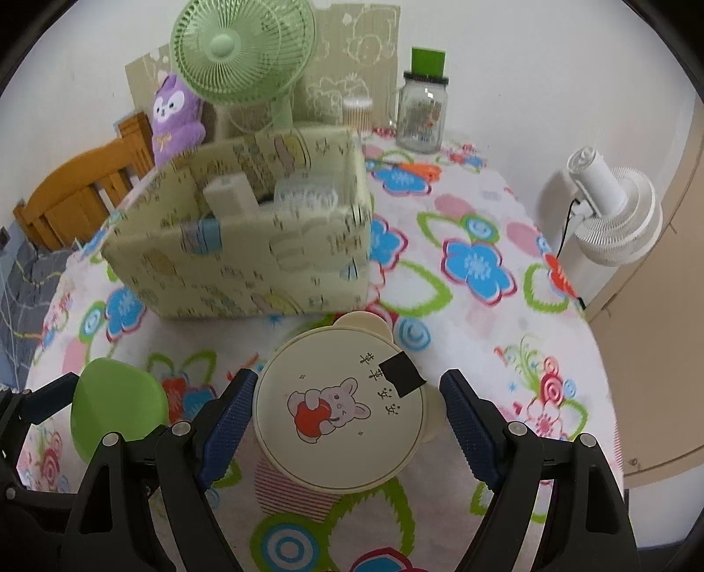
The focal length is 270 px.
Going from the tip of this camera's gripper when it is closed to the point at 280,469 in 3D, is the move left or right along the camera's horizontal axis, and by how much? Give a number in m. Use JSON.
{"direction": "left", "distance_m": 0.030}

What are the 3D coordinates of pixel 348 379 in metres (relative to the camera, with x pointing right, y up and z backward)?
(-0.001, -0.033, -0.111)

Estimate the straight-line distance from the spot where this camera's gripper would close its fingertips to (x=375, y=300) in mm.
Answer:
102

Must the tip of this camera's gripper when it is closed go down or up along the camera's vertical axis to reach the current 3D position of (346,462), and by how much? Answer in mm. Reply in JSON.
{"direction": "down", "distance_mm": 27}

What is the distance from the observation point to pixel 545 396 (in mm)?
166

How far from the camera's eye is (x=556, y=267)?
0.25 meters

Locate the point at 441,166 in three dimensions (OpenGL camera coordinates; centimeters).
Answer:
(14.3, 21.2, -37.1)

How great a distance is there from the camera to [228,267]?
15.7 cm

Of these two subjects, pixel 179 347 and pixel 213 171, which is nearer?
pixel 179 347

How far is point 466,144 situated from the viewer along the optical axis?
0.44 m

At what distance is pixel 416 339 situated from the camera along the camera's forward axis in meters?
0.20

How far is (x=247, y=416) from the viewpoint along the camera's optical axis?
0.326 feet

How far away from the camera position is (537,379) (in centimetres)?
17.5

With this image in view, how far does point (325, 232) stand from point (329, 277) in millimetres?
37

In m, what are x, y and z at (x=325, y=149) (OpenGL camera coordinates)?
(-0.024, 0.149, -0.236)

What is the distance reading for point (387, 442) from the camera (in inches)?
3.80

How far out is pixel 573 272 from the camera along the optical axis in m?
0.86

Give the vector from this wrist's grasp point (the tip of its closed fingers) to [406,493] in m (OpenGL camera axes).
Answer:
(0.034, -0.084, -0.007)

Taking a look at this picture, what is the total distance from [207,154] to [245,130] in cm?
33.8

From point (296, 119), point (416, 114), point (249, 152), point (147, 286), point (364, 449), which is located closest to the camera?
point (364, 449)

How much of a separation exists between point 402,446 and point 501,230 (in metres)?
0.28

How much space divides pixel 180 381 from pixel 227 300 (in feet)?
0.26

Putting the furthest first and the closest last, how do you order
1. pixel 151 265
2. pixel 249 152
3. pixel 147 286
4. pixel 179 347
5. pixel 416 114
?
pixel 416 114 → pixel 249 152 → pixel 179 347 → pixel 147 286 → pixel 151 265

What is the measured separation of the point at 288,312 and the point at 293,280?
0.131ft

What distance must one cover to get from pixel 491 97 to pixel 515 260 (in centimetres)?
43.6

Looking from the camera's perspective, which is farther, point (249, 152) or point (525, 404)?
point (249, 152)
